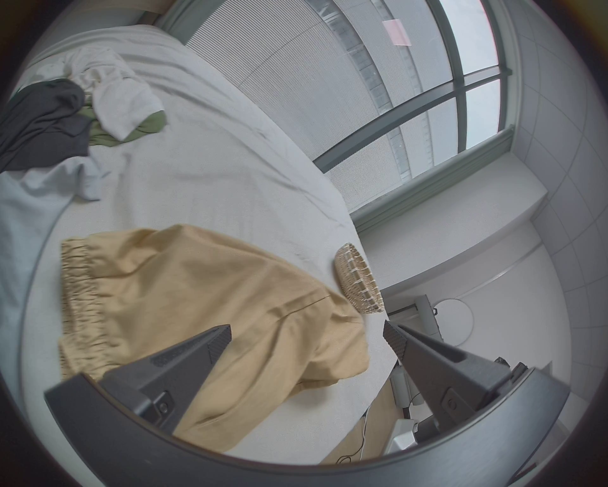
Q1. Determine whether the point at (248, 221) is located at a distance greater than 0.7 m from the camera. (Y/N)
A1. N.

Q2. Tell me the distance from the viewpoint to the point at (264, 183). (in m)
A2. About 0.426 m from the camera.

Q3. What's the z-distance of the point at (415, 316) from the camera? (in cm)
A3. Depth: 185.8 cm.

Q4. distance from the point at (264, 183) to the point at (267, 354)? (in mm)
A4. Close to 407 mm.

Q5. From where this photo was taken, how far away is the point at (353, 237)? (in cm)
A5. Estimated at 110.0 cm.

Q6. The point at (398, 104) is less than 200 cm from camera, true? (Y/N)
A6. Y.

